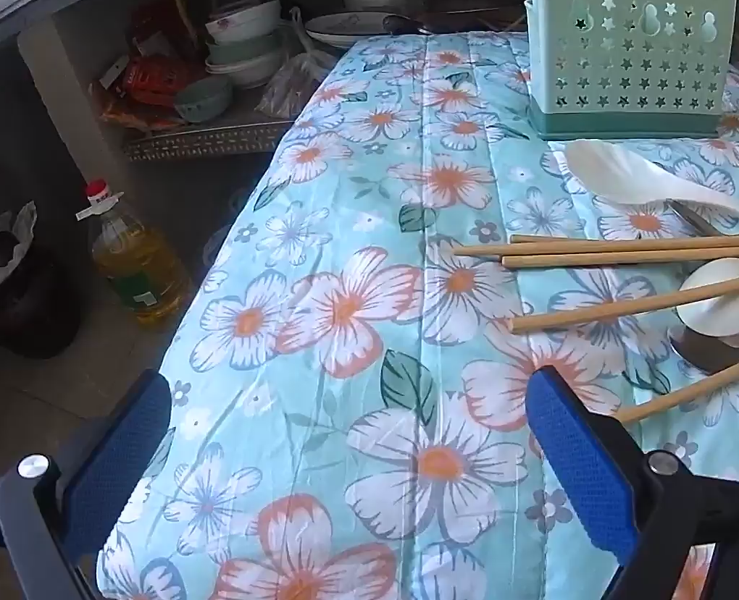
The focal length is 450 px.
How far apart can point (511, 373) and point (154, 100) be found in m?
0.789

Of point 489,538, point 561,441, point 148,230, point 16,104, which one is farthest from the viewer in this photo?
point 16,104

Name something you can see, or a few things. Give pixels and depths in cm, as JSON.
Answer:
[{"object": "floral-covered table", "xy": [347, 297], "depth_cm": 23.1}, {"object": "large white rice paddle", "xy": [629, 177], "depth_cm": 26.6}, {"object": "oil bottle", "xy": [132, 262], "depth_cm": 76.5}, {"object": "mint-green perforated utensil holder", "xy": [629, 52], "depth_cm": 25.6}]

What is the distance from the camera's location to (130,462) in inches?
3.30

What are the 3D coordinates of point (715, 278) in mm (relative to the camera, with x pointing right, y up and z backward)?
(188, 6, -188)

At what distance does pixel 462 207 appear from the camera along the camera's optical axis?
0.880 feet

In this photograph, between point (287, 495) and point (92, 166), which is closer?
point (287, 495)

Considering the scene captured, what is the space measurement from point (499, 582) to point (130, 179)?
34.79 inches

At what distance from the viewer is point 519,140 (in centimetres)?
31.1

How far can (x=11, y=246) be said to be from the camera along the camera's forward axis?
716mm

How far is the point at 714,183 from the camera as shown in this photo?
0.242m

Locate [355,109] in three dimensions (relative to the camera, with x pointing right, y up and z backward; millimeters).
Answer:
(-12, 166, -365)

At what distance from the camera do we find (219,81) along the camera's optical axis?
27.58 inches

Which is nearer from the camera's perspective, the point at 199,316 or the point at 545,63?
the point at 199,316

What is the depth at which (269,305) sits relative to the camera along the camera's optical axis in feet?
0.786

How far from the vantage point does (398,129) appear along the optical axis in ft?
1.096

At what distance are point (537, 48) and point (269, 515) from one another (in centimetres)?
34.3

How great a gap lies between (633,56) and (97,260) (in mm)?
897
